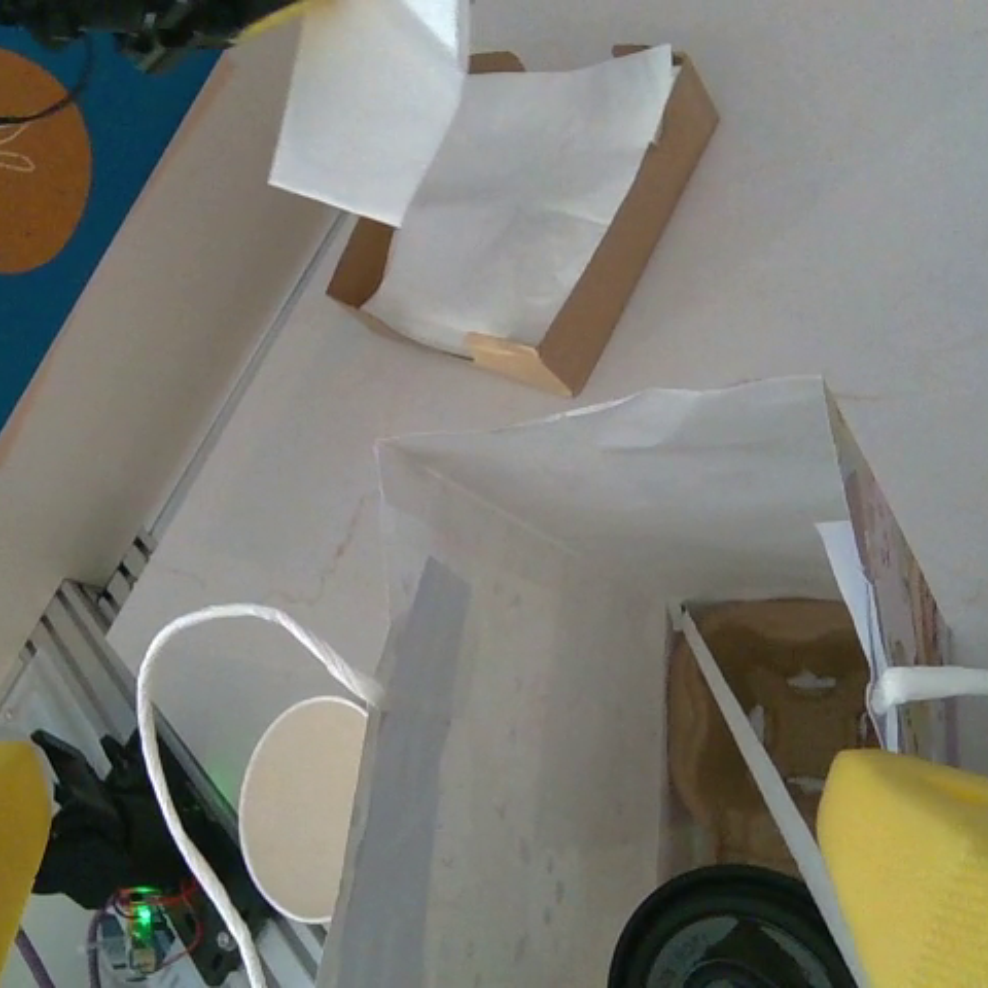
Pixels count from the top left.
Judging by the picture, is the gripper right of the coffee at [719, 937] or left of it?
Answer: Left.
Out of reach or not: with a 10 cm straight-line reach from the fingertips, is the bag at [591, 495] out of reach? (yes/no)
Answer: Yes.
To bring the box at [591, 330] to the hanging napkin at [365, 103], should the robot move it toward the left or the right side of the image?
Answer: Left.
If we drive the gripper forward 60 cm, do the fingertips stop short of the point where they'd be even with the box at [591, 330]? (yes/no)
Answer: No.
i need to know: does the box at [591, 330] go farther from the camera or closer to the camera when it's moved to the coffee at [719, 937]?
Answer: Closer.
